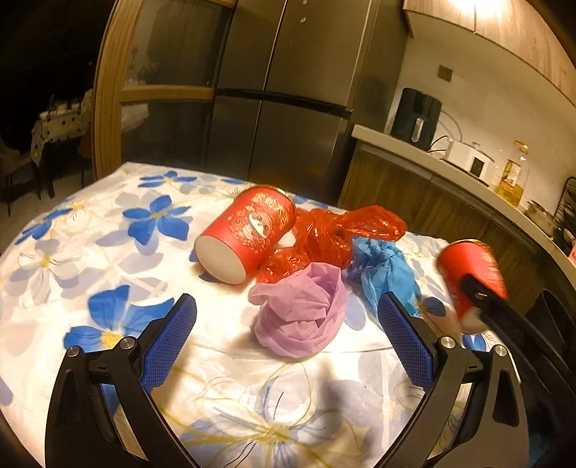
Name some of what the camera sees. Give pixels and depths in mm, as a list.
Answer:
- steel fridge (288, 89): 703 mm
- red plastic bag (324, 238): 188 mm
- blue bag (385, 266): 195 mm
- crumpled purple bag (302, 316): 133 mm

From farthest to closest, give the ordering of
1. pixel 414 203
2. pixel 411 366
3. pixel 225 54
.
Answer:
pixel 225 54 → pixel 414 203 → pixel 411 366

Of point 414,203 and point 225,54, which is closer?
point 414,203

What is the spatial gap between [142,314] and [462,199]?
889 mm

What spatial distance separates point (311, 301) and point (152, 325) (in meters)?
0.095

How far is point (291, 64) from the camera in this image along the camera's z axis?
0.652m

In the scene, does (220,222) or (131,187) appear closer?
(220,222)

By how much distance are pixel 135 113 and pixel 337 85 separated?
862mm

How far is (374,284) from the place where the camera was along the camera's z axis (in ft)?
0.637

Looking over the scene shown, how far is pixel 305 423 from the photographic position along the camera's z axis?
0.329 feet

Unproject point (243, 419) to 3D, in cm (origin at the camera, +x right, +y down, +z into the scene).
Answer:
(-2.5, 10.7, 9.5)

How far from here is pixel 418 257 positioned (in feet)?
1.098

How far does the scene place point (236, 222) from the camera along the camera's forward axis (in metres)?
0.171

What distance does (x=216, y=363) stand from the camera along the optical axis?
0.403 ft

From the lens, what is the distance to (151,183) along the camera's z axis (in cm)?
30.9

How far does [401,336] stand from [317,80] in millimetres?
800

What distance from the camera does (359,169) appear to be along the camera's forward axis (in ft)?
2.637

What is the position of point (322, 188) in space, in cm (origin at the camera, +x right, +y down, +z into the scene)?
(12.9, -17.2, 78.8)
